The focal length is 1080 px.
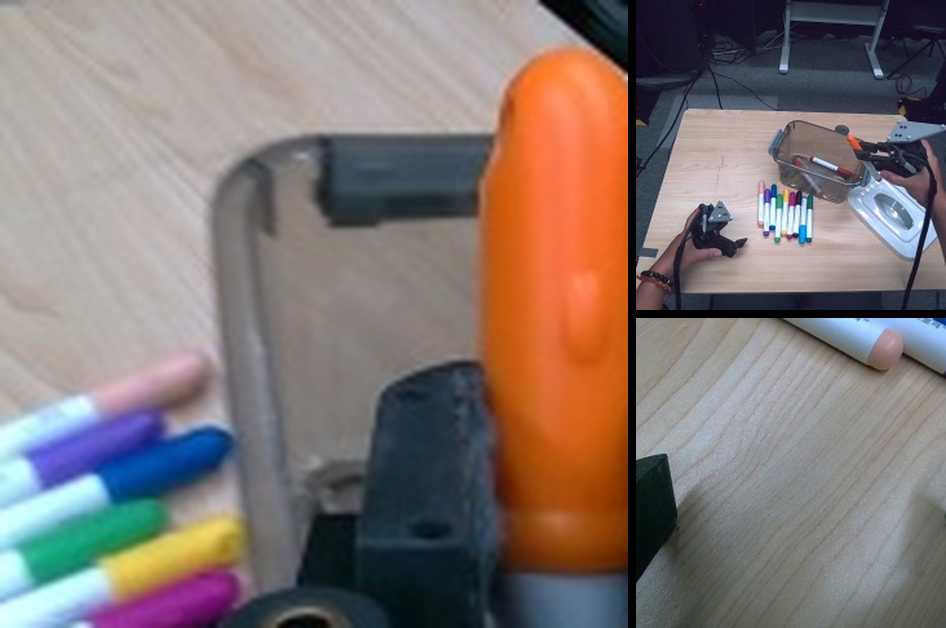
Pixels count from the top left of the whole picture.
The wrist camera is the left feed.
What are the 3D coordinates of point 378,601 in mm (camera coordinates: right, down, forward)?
(4, 19, 72)

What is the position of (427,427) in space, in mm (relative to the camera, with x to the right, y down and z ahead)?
(10, 10, 91)

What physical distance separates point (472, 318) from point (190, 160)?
0.195m

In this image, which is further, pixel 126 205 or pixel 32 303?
pixel 126 205

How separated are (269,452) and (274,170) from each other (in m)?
0.101

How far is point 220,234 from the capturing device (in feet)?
0.939

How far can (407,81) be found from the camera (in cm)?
56.6

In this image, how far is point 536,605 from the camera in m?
0.094

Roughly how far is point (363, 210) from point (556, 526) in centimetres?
23.6

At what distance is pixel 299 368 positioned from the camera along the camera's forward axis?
1.190 feet

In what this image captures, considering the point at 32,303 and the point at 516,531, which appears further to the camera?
the point at 32,303

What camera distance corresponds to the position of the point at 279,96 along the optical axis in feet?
1.800

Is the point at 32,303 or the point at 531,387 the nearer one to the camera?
the point at 531,387

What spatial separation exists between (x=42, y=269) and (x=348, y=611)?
1.320 ft

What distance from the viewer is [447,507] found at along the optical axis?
0.077 metres

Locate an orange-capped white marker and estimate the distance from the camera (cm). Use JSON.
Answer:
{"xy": [571, 397], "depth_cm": 9.7}

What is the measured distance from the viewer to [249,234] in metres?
0.286

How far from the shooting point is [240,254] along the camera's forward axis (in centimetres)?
28.0
